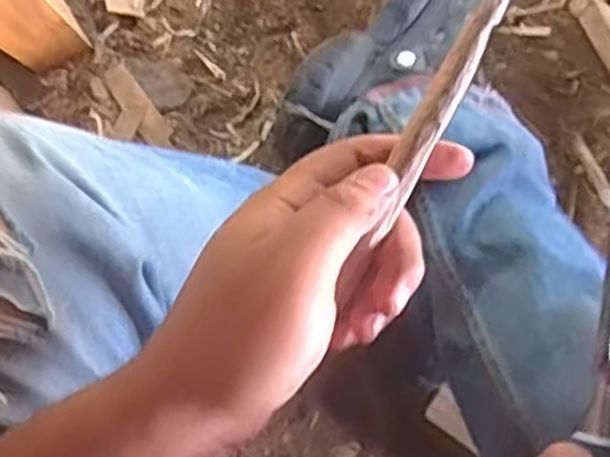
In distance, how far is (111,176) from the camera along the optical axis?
46.6cm

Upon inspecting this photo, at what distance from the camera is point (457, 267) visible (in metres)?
0.616

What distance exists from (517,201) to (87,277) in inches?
13.91

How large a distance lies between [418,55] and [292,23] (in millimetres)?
213

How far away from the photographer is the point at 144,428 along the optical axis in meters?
0.310

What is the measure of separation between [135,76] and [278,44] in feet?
0.507

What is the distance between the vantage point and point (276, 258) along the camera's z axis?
30.2cm

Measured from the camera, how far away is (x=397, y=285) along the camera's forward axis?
0.336 metres

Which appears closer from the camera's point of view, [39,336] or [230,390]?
[230,390]

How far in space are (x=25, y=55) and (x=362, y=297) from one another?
0.512 m

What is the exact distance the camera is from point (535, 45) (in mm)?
910

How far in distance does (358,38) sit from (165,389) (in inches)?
18.48

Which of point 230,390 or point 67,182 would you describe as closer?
point 230,390

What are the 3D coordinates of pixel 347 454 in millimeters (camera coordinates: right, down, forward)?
(38, 207, 770)

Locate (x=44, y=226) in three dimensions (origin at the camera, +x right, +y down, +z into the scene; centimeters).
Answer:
(-13.1, -0.1, 40.5)

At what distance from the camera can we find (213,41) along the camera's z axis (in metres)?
0.854

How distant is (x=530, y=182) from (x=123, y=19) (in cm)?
43.8

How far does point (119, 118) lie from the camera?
31.31 inches

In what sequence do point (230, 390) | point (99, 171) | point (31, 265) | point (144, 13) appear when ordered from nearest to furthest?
point (230, 390) < point (31, 265) < point (99, 171) < point (144, 13)

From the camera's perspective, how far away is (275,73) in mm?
857

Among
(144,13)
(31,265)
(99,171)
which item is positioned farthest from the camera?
(144,13)

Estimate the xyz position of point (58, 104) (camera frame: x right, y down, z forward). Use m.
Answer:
(-0.240, -0.121, 0.781)
